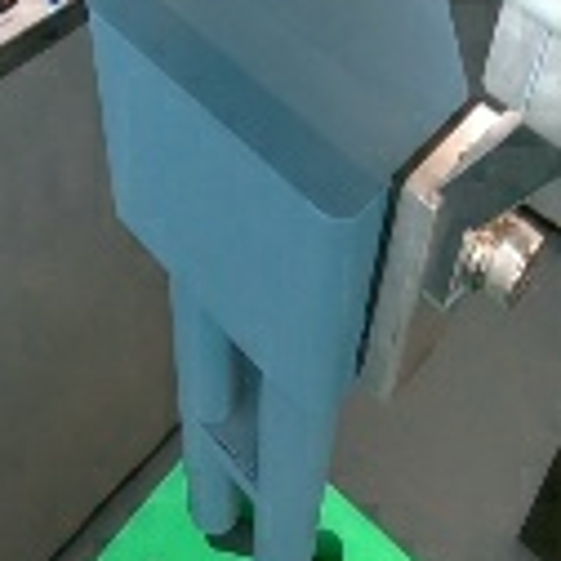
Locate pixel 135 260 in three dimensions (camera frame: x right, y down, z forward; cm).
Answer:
(-9.9, -1.0, 47.3)

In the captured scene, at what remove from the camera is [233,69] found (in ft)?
0.45

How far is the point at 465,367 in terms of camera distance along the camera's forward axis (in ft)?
1.76

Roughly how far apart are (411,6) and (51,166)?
1.127 ft

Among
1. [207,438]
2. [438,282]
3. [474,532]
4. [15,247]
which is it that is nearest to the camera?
[438,282]

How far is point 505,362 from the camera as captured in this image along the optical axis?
0.54 meters

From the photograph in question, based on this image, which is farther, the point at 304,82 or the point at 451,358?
the point at 451,358

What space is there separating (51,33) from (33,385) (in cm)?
17.9

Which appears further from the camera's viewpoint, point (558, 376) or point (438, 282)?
point (558, 376)

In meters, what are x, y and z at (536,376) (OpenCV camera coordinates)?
(0.190, 0.055, 0.535)

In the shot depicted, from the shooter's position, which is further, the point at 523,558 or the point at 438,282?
the point at 523,558

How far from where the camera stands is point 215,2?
143mm

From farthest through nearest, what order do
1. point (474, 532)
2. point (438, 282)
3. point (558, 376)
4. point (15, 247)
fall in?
1. point (558, 376)
2. point (474, 532)
3. point (15, 247)
4. point (438, 282)

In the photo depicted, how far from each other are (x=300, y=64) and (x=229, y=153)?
0.02 metres

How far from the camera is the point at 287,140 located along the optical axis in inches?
5.11

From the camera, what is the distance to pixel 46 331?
1.418ft

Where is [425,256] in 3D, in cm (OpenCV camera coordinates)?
(2.5, -0.3, 12.4)

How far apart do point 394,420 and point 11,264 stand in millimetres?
274

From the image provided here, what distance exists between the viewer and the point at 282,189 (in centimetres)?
12.6

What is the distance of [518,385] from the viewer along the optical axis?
0.53 metres

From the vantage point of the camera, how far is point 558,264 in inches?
23.80

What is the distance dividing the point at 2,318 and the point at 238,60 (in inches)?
12.77

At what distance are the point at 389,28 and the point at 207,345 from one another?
77mm
